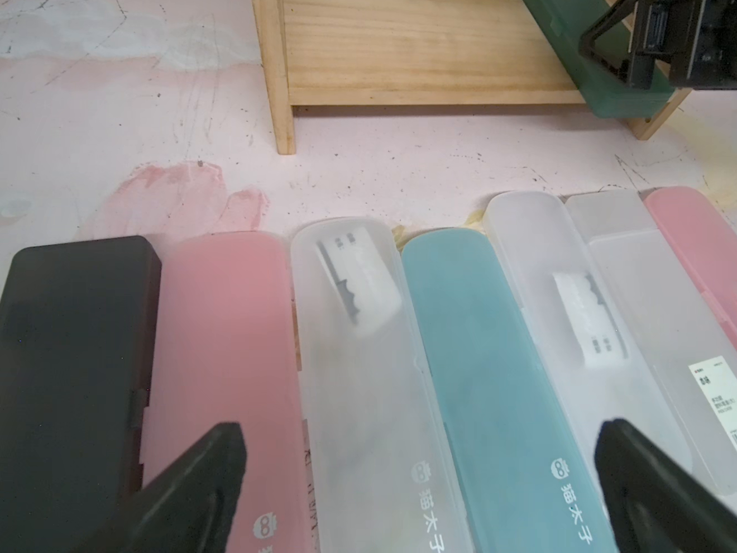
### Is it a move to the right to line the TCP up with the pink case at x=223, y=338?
no

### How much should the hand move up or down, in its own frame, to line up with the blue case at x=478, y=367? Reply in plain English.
In the gripper frame, the vertical correction needed to align with the blue case at x=478, y=367 is 9.8 cm down.

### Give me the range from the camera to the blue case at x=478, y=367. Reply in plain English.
Looking through the camera, the blue case at x=478, y=367 is about 24.5 cm away.

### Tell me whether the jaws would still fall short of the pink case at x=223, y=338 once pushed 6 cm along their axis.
yes

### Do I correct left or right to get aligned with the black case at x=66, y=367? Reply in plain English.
The black case at x=66, y=367 lies to the gripper's left.

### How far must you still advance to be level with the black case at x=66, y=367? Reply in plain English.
The forward distance from the fingertips along the tool axis to the black case at x=66, y=367 is 8.2 cm.

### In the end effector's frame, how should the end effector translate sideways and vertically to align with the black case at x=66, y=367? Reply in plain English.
The in-plane displacement from the gripper axis to the black case at x=66, y=367 amounts to 18.5 cm to the left and 6.1 cm down.

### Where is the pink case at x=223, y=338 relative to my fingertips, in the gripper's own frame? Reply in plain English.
The hand-frame displacement from the fingertips to the pink case at x=223, y=338 is 11.7 cm to the left, 6.7 cm down and 11.0 cm forward.

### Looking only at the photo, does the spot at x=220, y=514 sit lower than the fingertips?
Yes.

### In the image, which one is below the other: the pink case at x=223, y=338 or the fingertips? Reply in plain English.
In the image, the fingertips are below the pink case at x=223, y=338.

